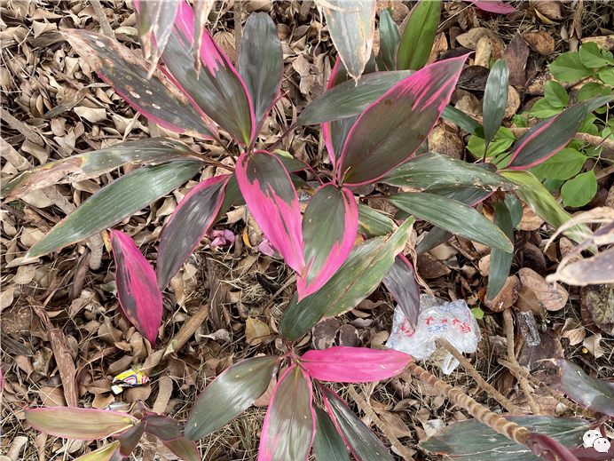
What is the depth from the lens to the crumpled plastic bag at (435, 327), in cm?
107.3
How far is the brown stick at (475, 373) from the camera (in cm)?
88.4
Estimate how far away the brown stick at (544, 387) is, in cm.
89.6
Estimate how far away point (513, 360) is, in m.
0.984
